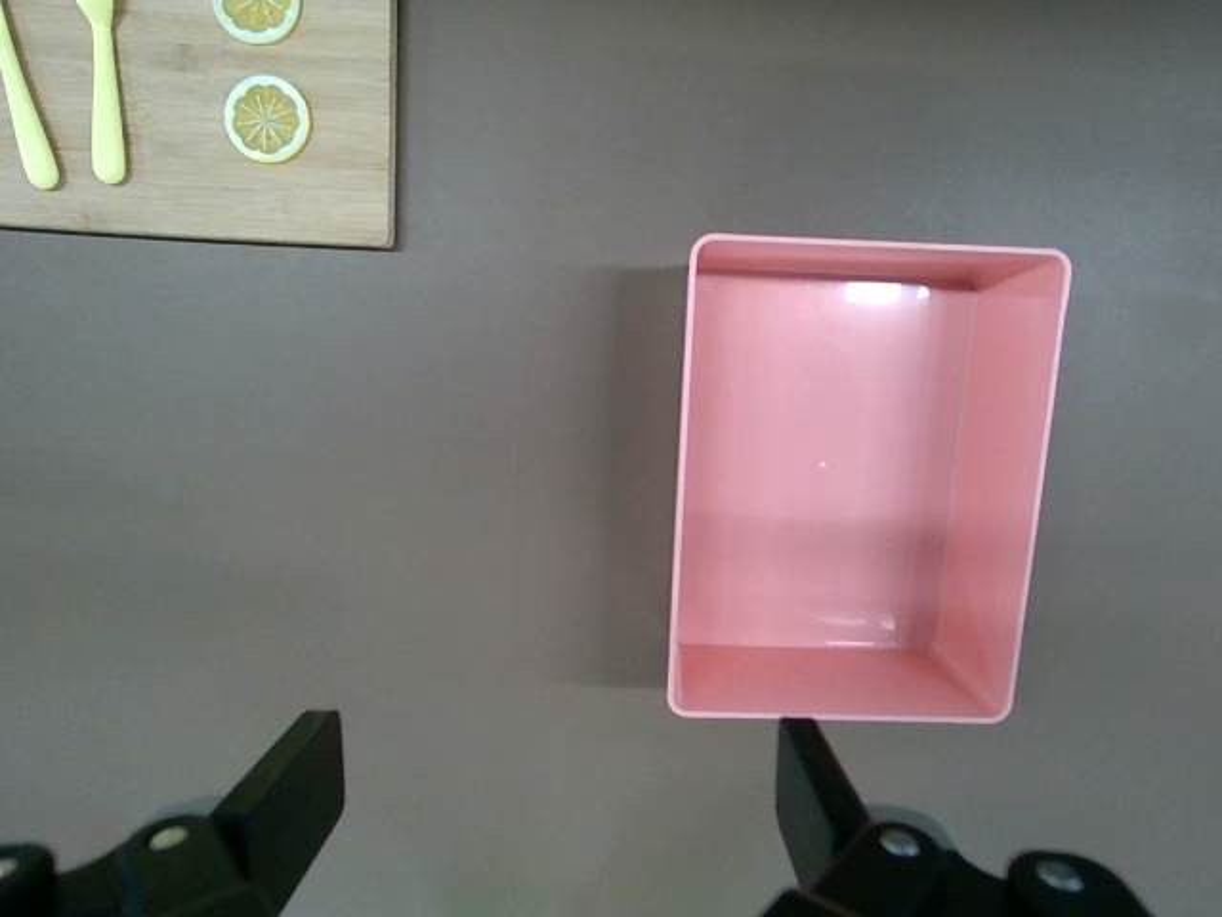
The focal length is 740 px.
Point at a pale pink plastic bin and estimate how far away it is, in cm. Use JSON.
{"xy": [865, 480], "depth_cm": 57.8}
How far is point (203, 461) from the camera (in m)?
0.569
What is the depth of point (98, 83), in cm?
51.1
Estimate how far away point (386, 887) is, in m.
0.635
